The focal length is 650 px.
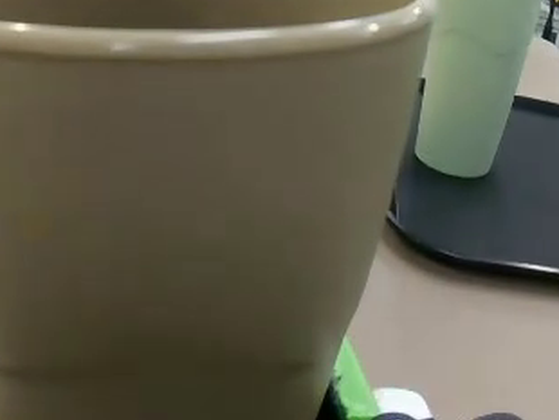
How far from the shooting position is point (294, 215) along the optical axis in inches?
2.76

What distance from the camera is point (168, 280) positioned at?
2.72 inches

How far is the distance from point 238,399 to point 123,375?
0.017 metres

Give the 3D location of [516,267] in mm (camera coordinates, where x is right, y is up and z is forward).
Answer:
(148, -38, 390)

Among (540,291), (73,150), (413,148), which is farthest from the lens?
(413,148)

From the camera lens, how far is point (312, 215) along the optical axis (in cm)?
7.2

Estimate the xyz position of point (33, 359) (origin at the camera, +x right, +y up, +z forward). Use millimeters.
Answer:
(-30, -19, 77)

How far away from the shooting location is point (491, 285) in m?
0.394

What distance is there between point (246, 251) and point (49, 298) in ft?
0.074

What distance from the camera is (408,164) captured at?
1.694 feet

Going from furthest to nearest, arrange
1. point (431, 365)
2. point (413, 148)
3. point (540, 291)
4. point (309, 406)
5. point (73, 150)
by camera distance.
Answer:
point (413, 148) > point (540, 291) > point (431, 365) > point (309, 406) > point (73, 150)

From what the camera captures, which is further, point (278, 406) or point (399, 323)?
point (399, 323)

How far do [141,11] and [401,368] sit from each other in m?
0.252

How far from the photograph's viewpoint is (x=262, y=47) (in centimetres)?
5.7

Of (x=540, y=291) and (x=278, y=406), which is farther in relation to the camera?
(x=540, y=291)

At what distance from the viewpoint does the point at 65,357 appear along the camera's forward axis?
0.076 m

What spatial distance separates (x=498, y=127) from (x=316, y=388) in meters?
0.438

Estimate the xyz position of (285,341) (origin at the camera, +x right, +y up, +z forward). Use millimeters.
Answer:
(1, -17, 84)

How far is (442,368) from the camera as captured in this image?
323 millimetres

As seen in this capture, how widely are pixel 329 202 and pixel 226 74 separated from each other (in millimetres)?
22

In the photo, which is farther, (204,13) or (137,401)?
(204,13)

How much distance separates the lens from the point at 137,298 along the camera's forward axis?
70mm
